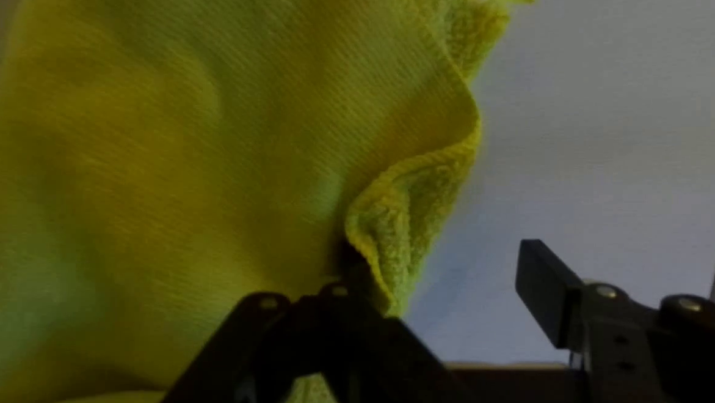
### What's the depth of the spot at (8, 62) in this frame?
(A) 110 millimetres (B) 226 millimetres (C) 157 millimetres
A

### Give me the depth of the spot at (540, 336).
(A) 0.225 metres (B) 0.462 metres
A

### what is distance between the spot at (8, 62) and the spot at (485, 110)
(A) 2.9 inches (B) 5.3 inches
B

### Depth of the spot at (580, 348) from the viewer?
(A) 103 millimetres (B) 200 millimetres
A

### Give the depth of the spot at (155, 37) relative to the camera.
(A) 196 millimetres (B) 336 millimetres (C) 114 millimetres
C

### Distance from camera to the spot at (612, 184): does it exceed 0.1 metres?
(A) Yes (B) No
A

